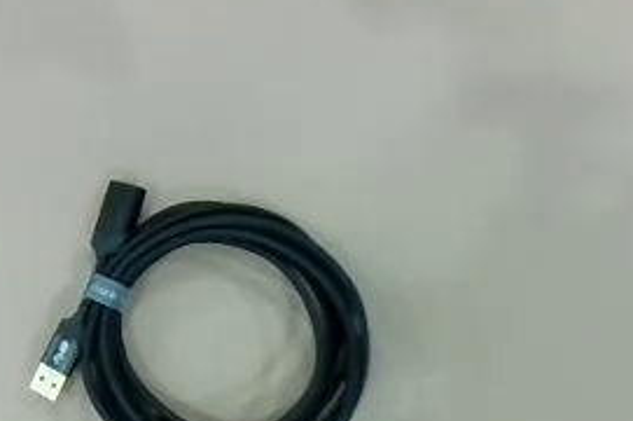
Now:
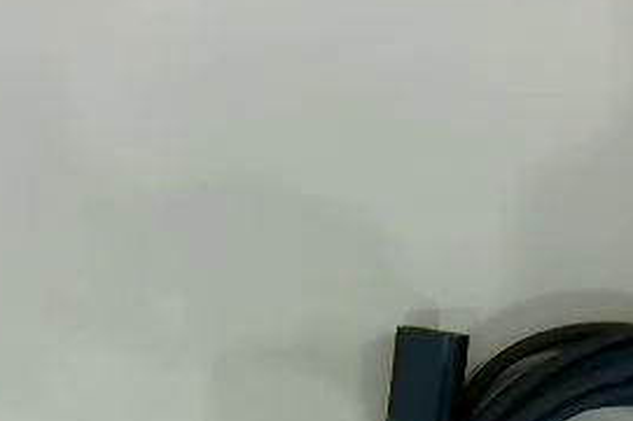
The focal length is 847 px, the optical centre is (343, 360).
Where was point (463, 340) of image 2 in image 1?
[144, 191]
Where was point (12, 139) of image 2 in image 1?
out of view
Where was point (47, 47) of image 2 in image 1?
out of view
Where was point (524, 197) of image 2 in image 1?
[196, 129]
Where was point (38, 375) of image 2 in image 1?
out of view
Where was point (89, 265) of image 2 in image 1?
out of view
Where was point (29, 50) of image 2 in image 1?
out of view
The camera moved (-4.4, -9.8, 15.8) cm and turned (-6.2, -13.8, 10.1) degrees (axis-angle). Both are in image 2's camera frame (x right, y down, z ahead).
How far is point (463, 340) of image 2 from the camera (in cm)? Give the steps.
Match in image 1: (144, 191)
Lens distortion: small
Corrected for the turn = (144, 191) rotated by (6.2, 13.8, -10.1) degrees = (314, 120)
Shift in y = 120 - 340 = -220 px
Pixels from centre = 120 - 360 = -240 px
Depth = (focal length * move down - pixels from centre * move ahead) / shift = (847 * (-9.8) - (-240) * 15.8) / (-220) = (-8300.6 - (-3792)) / (-220) = -4508.6 / (-220) = 20.5 cm
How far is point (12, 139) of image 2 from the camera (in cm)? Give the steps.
Match in image 1: out of view, so can't triangulate
Estimated depth ≈ 20.4 cm
